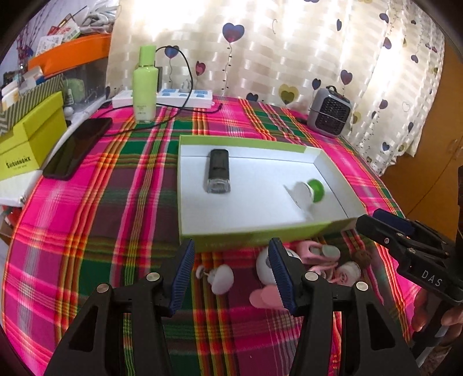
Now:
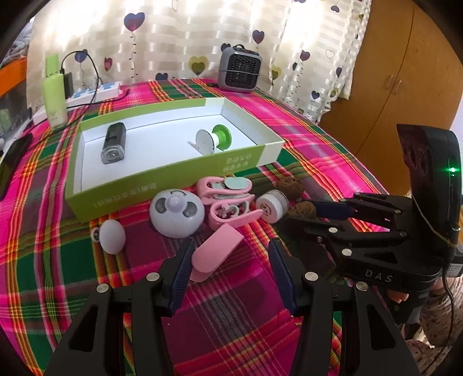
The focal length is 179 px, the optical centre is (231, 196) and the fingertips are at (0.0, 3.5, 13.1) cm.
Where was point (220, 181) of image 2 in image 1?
[318, 247]
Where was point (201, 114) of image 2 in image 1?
[297, 160]
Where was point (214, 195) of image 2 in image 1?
[311, 259]
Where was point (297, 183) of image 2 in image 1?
[369, 257]
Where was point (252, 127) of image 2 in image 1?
[344, 192]
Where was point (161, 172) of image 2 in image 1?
[275, 232]
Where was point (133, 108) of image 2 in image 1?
[236, 136]
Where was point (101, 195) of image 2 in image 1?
[217, 239]
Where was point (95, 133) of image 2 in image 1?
[193, 150]
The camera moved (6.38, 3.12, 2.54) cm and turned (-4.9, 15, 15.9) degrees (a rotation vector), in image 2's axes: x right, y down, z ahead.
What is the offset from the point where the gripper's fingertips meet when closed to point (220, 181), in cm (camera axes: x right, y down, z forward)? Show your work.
Match in image 1: (318, 247)
Lens distortion: too large to triangulate
Estimated depth ≈ 16.3 cm
Right of the camera = (x − centre x) × depth / focal length = (220 − 231) × 16.3 / 179 = -1.0 cm
Down from the camera = (y − centre y) × depth / focal length = (181 − 196) × 16.3 / 179 = -1.4 cm
Offset = (right, down, depth) − fingertips = (-1.0, -1.4, 16.3) − (0.0, 3.5, 13.1) = (-1.0, -4.9, 3.2) cm
Is that point where the fingertips would close? no
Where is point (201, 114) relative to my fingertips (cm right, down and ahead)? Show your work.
Match in image 1: (297, 160)
Lens distortion: too large to triangulate
Estimated depth ≈ 27.7 cm
Right of the camera ≈ -5.1 cm
Down from the camera ≈ -13.9 cm
Offset = (right, down, depth) − fingertips = (-5.1, -13.9, 27.7) − (0.0, 3.5, 13.1) = (-5.1, -17.4, 14.6) cm
Is that point where the fingertips would close? no
